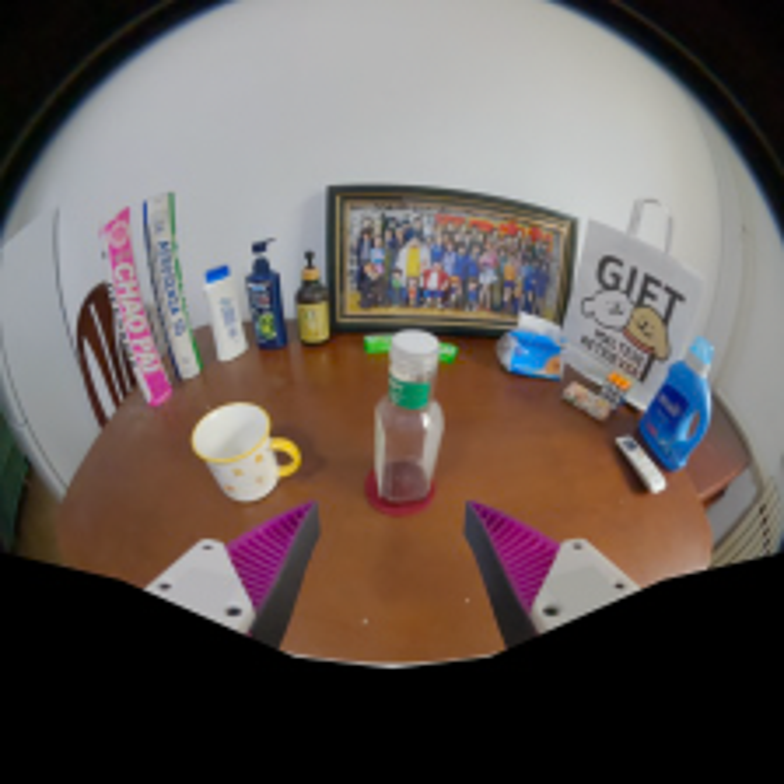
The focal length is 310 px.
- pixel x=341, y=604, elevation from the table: 0 millimetres.
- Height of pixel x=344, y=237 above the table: 221 millimetres.
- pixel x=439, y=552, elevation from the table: 0 millimetres.
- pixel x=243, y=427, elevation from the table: 59 millimetres.
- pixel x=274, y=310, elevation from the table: 92 millimetres.
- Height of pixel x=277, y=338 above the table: 29 millimetres.
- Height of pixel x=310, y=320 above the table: 67 millimetres.
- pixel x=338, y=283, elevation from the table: 119 millimetres.
